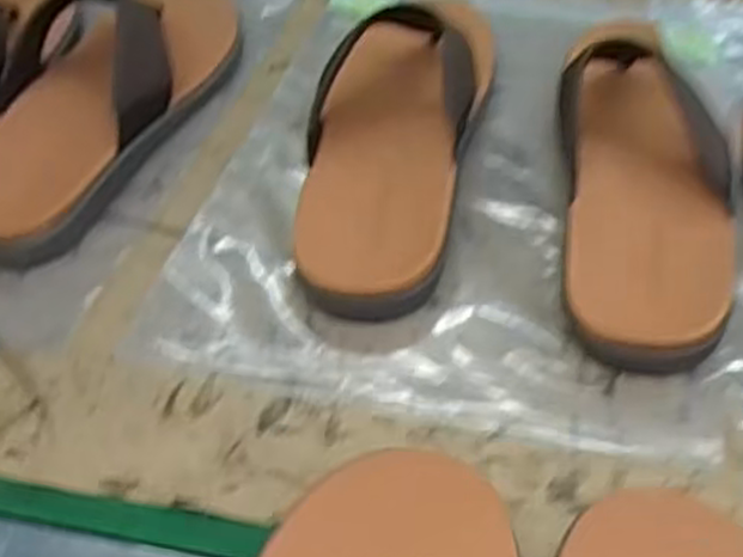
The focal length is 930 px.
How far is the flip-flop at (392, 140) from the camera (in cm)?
53.6
